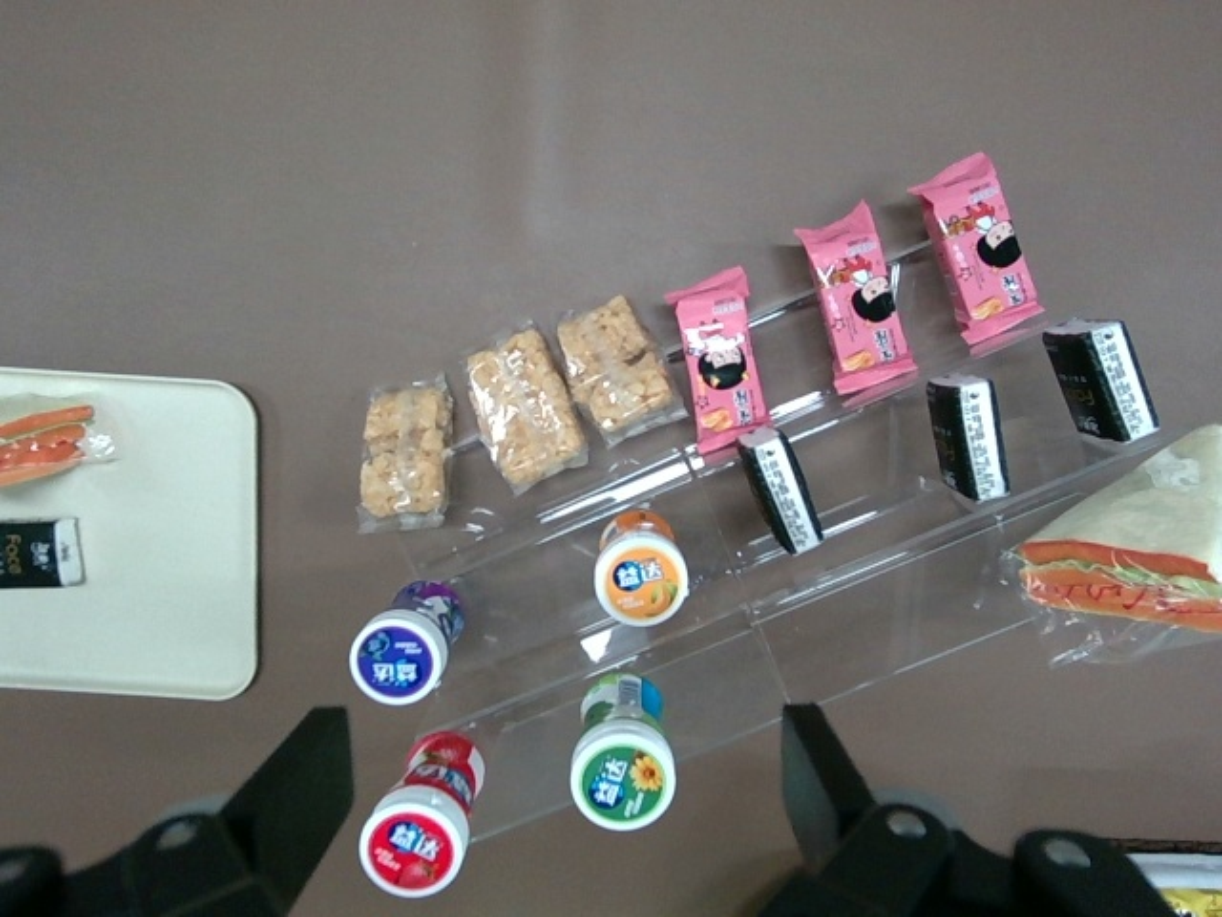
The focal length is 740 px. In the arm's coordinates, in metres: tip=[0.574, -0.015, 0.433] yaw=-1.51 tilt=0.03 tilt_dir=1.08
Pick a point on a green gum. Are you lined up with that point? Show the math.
Green gum: at (623, 774)
Where the gripper would land: (623, 464)
Error right in the image: about 0.003 m
Error up in the image: about -0.134 m
Image right, in the arm's axes = (cos(yaw), sin(yaw)) = (cos(-1.51), sin(-1.51)) = (0.061, -0.998)
Image up, in the arm's axes = (-sin(yaw), cos(yaw)) = (0.998, 0.061)
Move = error right * image right + error up * image up = 0.003 * (0.061, -0.998) + (-0.134) * (0.998, 0.061) = (-0.134, -0.011) m
Goal = tip + move = (0.574, -0.015) + (-0.134, -0.011) = (0.440, -0.026) m
Distance to move = sqrt((-0.134)^2 + (-0.011)^2) = 0.134 m
Lined up (within 0.02 m)? 0.134 >= 0.02, so no
